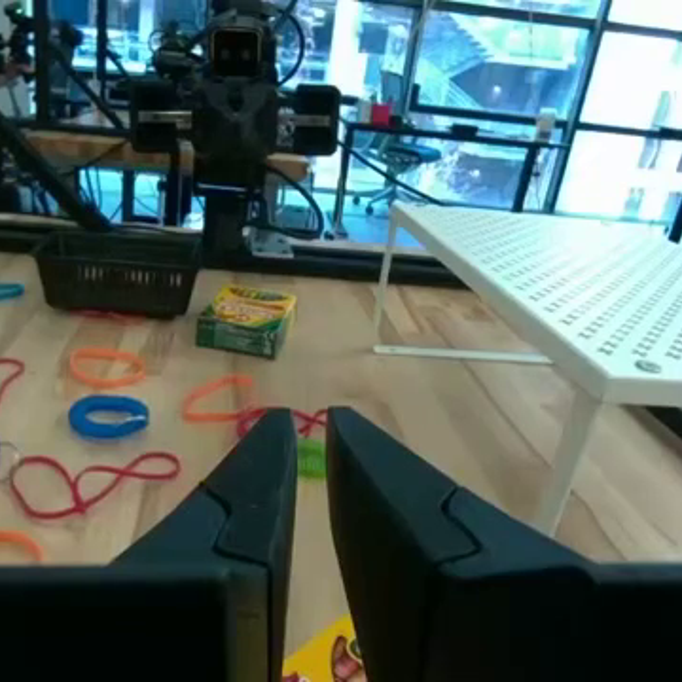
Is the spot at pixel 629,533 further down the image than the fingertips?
yep
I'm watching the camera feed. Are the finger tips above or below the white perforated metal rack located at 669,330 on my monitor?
below
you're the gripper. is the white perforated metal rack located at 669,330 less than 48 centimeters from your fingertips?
yep
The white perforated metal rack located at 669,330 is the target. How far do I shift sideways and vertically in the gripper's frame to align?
18.2 centimeters to the right, 4.3 centimeters down
